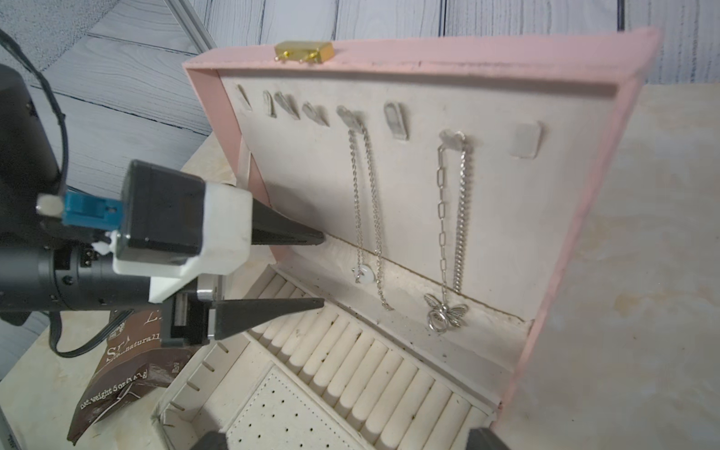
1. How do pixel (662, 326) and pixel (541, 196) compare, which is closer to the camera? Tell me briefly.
Out of pixel (662, 326) and pixel (541, 196), closest to the camera is pixel (541, 196).
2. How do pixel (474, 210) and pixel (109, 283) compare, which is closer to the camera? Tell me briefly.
Out of pixel (474, 210) and pixel (109, 283), closest to the camera is pixel (474, 210).
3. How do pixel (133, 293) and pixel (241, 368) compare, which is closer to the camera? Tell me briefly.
Out of pixel (133, 293) and pixel (241, 368), closest to the camera is pixel (133, 293).
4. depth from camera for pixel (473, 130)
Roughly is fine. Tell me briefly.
The depth of pixel (473, 130) is 124 millimetres.
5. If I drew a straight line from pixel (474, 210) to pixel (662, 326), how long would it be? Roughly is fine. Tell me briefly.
distance from pixel (474, 210) to pixel (662, 326) is roughly 214 millimetres
